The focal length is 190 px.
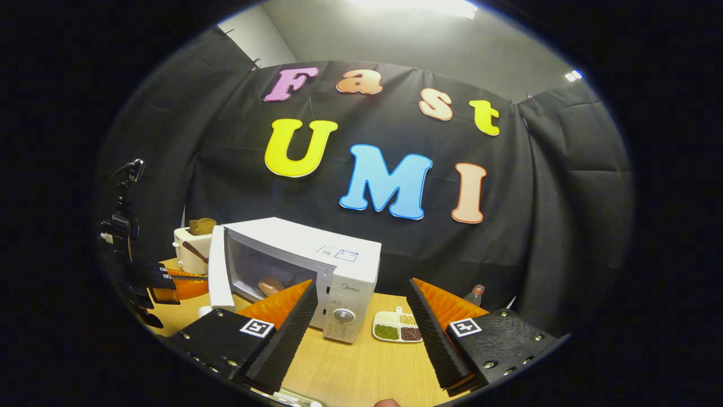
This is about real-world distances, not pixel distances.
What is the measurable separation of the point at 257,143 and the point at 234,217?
441 mm

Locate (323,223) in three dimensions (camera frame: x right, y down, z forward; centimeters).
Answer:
(-15.9, 7.3, 73.7)

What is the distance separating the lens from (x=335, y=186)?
0.734 metres

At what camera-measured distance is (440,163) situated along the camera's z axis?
2.282 feet

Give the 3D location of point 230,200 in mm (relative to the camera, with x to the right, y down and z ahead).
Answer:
(-670, -40, 745)

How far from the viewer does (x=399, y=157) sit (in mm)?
713

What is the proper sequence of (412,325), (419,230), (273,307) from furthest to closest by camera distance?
(419,230), (412,325), (273,307)

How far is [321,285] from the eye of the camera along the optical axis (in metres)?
0.305

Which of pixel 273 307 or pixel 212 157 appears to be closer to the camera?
pixel 273 307

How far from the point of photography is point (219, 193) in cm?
73.1

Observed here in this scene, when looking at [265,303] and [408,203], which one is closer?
[265,303]

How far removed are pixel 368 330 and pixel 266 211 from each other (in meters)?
0.688

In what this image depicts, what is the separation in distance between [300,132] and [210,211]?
67.6 cm

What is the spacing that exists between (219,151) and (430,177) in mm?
1087

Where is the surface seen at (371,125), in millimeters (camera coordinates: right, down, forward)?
(42, -409, 724)

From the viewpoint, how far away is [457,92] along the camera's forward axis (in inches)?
27.48

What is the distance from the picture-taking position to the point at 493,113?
2.192 ft

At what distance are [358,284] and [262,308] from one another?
203 mm

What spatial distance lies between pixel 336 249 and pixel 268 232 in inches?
7.21

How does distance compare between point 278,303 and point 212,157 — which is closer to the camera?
point 278,303

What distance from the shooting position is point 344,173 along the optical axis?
732 mm

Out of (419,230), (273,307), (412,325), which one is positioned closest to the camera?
(273,307)

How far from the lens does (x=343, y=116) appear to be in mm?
735
